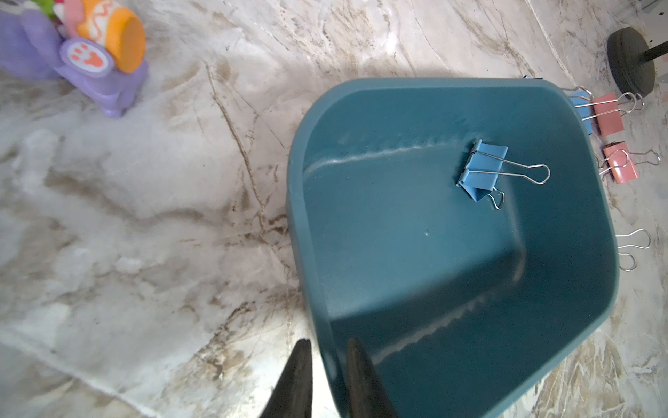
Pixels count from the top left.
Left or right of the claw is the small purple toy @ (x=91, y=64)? Should be left.
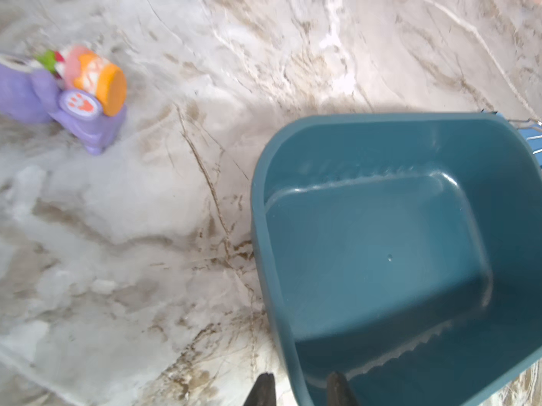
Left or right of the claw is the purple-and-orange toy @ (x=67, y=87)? Should be left.
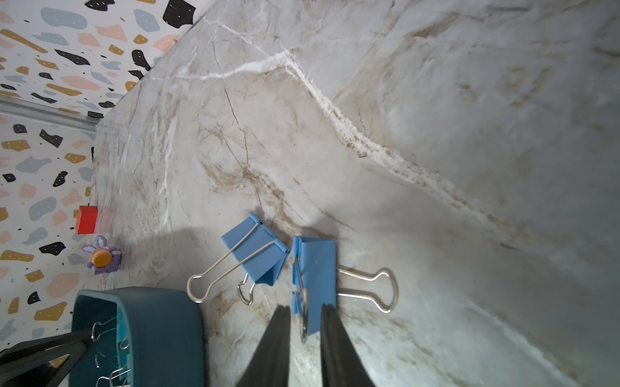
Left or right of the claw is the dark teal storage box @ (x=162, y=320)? Should be left.
